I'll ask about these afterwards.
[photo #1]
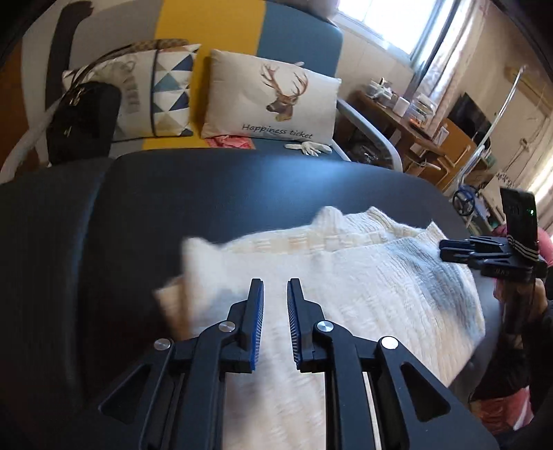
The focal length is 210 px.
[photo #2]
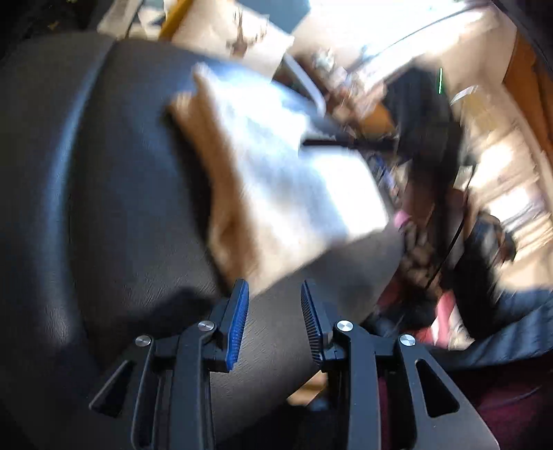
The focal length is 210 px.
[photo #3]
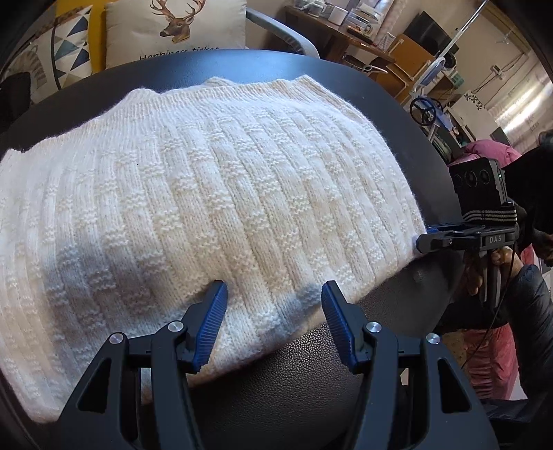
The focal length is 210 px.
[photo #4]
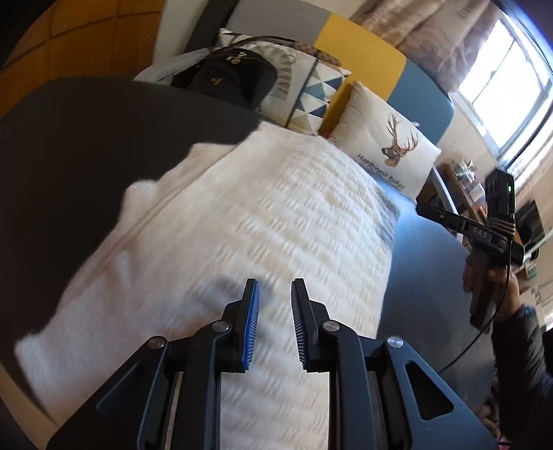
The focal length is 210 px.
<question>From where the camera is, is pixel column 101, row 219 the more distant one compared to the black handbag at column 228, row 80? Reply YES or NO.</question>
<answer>NO</answer>
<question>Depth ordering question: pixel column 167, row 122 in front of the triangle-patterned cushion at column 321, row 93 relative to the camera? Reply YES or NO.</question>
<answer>YES</answer>
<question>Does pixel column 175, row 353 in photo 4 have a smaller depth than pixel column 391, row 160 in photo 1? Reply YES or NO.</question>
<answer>YES</answer>
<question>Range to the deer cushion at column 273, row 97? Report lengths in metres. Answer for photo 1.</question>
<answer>0.601 metres</answer>
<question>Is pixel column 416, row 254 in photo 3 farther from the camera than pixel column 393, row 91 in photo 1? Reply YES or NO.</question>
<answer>NO</answer>
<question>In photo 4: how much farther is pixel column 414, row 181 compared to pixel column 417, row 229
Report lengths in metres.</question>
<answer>0.430 metres</answer>
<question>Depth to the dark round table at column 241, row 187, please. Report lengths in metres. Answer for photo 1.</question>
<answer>0.270 metres</answer>
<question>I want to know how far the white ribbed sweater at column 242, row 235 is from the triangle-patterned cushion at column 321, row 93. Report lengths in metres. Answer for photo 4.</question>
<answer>0.699 metres</answer>
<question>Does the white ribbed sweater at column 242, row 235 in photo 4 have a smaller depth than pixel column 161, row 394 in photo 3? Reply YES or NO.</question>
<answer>NO</answer>
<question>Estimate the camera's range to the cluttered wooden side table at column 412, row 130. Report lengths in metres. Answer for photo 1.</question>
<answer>0.924 metres</answer>
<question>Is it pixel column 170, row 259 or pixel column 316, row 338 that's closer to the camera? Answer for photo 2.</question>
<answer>Pixel column 316, row 338</answer>
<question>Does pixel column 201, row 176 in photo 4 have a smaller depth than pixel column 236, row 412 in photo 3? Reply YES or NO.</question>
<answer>NO</answer>
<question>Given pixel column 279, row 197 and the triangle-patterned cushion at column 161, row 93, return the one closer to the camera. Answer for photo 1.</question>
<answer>Pixel column 279, row 197</answer>
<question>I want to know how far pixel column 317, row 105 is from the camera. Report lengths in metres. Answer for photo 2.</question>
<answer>0.751 metres</answer>
